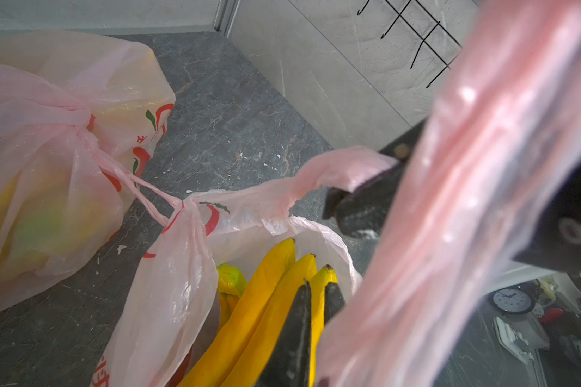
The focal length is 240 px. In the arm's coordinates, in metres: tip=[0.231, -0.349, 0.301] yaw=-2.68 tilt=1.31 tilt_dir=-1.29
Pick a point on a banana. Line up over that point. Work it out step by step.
Banana: pixel (246, 371)
Going straight down, the gripper lands at: (181, 377)
Gap right in the picture ≈ -0.008 m (measured in the arm's xy plane; from this camera angle, the point appears right of the landing spot)
Gap up in the picture ≈ -0.017 m (measured in the arm's xy plane; from this camera angle, the point appears above the landing spot)
Picture right, in the arm's axes = (cos(yaw), sin(yaw)) = (cos(-2.68), sin(-2.68)) = (-0.895, -0.445)
Picture up, in the arm's axes = (-sin(yaw), cos(yaw)) = (0.445, -0.895)
Move = gap right × picture right + gap up × picture up = -0.008 × (-0.895, -0.445) + (-0.017) × (0.445, -0.895) = (0.000, 0.019) m
Goal = tip + move = (0.231, -0.349) + (0.000, 0.019) = (0.231, -0.330) m
Distance to move = √(0.000² + 0.019²) = 0.019 m
Lined up before the move (within 0.02 m)? 0.019 < 0.02, so yes
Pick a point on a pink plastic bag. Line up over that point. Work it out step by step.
Pink plastic bag: pixel (77, 95)
Going straight down, the gripper lands at: (181, 377)
Gap right in the picture ≈ -0.187 m
Gap up in the picture ≈ 0.172 m
Picture right, in the arm's axes = (cos(yaw), sin(yaw)) = (cos(-2.68), sin(-2.68)) = (-0.895, -0.445)
Picture up, in the arm's axes = (-sin(yaw), cos(yaw)) = (0.445, -0.895)
Move = gap right × picture right + gap up × picture up = -0.187 × (-0.895, -0.445) + 0.172 × (0.445, -0.895) = (0.244, -0.071) m
Goal = tip + move = (0.231, -0.349) + (0.244, -0.071) = (0.475, -0.420) m
Distance to move = √(0.244² + (-0.071)²) = 0.254 m
Lined up before the move (within 0.02 m)? 0.254 ≥ 0.02, so no
